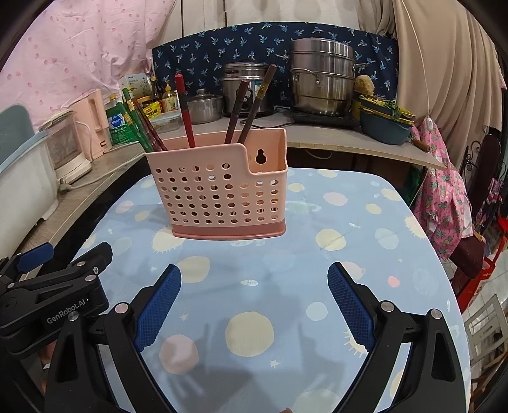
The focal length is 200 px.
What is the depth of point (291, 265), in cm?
25.4
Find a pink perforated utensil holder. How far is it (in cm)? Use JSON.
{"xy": [217, 191], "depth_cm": 25.0}
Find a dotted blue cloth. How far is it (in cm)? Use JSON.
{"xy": [350, 218], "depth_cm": 31.8}
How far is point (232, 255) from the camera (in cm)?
27.3
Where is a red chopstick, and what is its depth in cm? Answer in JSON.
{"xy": [178, 79], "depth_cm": 14.3}
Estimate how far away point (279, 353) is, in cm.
16.5
